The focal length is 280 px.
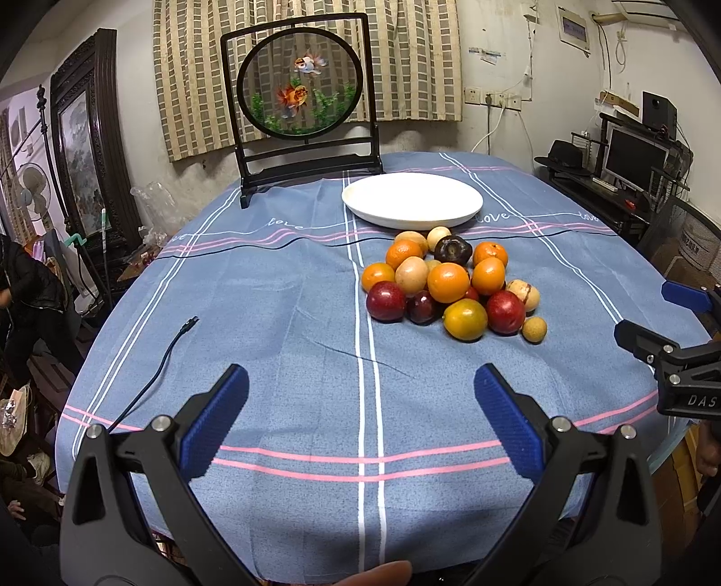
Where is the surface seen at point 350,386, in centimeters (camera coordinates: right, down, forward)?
(-0.8, 8.3, 21.9)

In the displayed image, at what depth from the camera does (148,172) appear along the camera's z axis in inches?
44.95

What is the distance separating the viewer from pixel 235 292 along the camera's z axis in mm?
335

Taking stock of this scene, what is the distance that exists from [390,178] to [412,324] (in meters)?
0.403

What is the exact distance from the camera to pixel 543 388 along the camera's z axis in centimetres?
17.9

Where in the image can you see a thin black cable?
(167, 353)

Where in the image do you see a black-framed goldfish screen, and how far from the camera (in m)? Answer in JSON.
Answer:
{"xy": [300, 85], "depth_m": 0.519}

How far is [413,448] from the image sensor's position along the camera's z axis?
162 millimetres

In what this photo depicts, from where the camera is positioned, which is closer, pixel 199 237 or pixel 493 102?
pixel 199 237

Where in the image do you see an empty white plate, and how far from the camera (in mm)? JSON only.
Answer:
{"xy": [412, 199], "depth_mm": 519}

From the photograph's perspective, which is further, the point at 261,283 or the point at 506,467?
the point at 261,283

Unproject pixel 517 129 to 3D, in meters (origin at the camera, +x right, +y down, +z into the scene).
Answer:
(0.851, -0.848, 1.140)

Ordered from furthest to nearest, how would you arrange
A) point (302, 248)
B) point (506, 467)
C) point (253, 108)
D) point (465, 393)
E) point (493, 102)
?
point (493, 102) → point (253, 108) → point (302, 248) → point (465, 393) → point (506, 467)

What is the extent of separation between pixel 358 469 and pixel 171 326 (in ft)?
0.932

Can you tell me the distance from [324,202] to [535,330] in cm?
44.8

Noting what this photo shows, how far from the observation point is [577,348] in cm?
21.4

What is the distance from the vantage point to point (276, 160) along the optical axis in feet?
4.011

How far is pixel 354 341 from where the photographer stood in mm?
258

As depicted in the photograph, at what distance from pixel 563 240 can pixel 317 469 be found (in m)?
0.467

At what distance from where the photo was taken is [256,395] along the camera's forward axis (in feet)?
0.705
